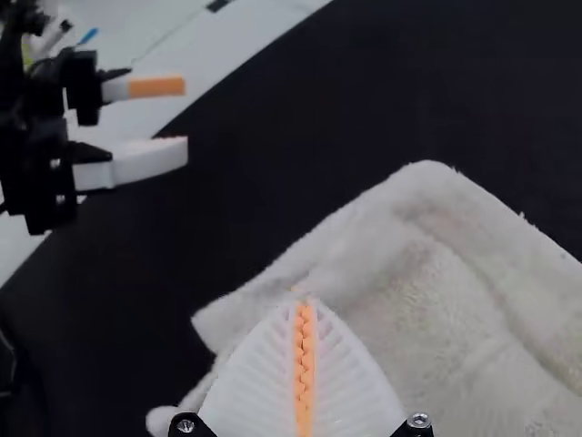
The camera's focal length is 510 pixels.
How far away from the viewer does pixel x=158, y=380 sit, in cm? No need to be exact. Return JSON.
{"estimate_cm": 24}
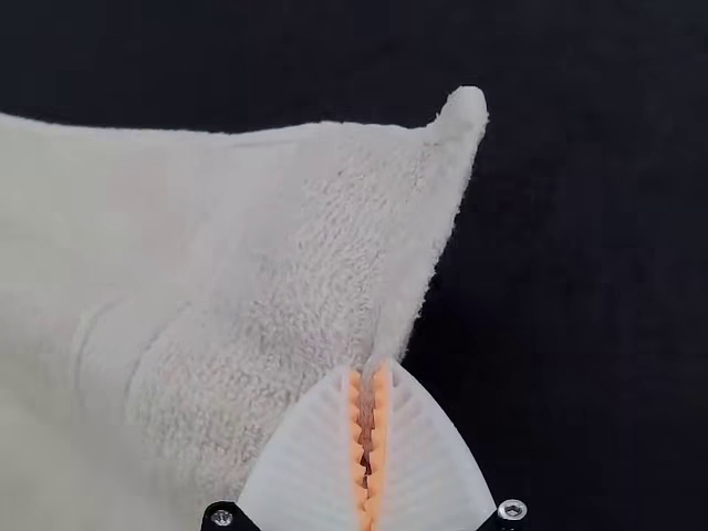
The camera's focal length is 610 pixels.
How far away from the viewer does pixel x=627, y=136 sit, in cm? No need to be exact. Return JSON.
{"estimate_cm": 20}
